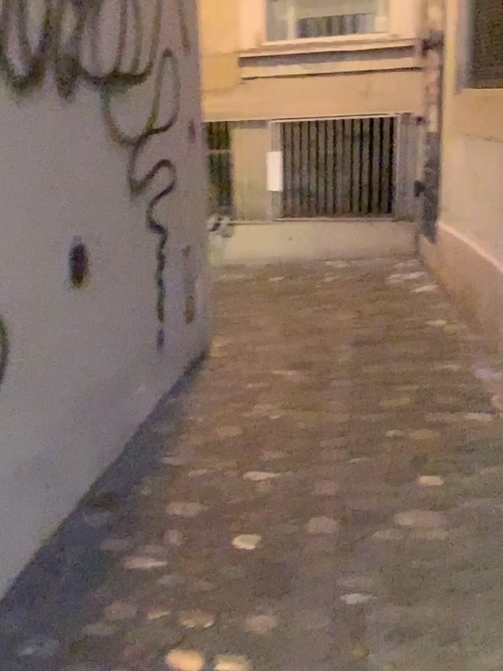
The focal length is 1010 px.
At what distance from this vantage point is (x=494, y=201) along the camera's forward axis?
4.07 metres

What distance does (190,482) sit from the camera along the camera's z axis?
118 inches

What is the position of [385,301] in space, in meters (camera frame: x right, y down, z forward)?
(0.64, -0.16, 4.92)

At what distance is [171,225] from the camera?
3.69 m

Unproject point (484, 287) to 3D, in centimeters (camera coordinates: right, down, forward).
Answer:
(95, -19, 424)

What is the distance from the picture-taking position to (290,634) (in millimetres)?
2254

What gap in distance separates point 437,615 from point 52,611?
0.89 meters

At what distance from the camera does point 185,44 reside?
3.85 m

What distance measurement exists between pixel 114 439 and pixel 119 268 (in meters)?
0.54

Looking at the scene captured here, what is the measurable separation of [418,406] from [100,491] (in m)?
1.20

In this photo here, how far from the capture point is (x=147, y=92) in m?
3.45

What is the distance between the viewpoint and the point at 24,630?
2244 mm

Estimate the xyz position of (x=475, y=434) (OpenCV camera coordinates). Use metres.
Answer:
(0.71, 0.32, 3.27)

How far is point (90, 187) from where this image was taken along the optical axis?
2.92 metres

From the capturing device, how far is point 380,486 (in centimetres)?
295
